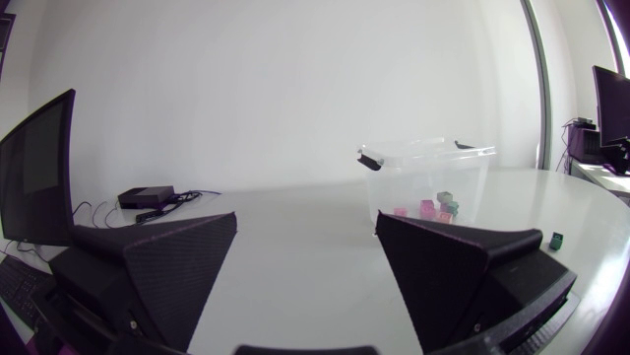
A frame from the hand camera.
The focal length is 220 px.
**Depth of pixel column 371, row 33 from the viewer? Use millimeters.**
717

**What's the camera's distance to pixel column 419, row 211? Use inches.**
14.3

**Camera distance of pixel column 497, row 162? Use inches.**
32.3

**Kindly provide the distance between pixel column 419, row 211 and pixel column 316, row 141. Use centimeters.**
49.2

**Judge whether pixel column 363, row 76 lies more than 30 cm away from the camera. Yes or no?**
yes

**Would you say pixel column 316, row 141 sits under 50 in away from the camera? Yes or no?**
yes

